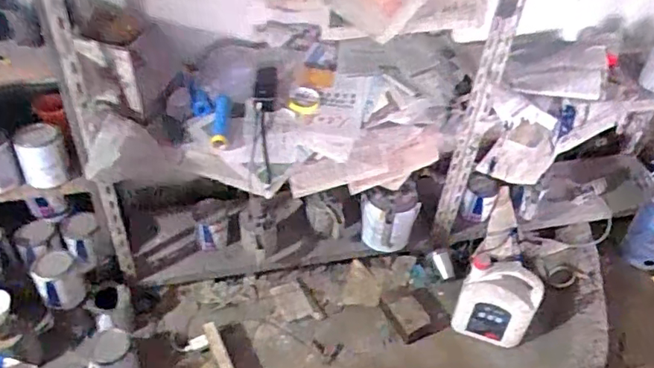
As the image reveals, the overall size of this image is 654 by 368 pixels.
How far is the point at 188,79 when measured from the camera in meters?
1.38

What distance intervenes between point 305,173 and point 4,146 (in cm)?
72.2

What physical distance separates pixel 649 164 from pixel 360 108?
1.66m

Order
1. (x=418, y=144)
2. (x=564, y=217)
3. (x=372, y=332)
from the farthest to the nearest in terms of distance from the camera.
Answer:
(x=564, y=217), (x=372, y=332), (x=418, y=144)

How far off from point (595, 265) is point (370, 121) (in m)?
1.10

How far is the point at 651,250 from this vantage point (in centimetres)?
190.4

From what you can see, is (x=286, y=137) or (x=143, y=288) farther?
(x=143, y=288)

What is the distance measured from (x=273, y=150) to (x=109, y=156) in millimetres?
391

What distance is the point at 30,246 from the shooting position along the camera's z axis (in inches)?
59.01

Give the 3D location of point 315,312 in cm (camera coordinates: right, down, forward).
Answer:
(-3.6, 40.2, 168.2)

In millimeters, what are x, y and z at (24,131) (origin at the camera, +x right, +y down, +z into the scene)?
(-720, -125, 1281)

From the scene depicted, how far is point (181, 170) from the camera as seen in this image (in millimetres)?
1345

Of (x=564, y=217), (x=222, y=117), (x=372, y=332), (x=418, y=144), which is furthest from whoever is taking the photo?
(x=564, y=217)

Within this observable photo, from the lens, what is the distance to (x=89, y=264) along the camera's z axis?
151.6cm

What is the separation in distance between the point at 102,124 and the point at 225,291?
2.285ft

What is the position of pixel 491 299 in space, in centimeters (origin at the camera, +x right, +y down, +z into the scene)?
(48.0, 33.8, 157.0)

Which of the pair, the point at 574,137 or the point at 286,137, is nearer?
the point at 286,137

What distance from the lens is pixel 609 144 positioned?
7.927 ft

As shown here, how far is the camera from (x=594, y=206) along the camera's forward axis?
2.02 meters

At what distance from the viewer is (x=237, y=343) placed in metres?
1.52

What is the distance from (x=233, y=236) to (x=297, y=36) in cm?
61.4

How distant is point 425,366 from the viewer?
1.60m

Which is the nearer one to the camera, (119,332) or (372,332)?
(119,332)
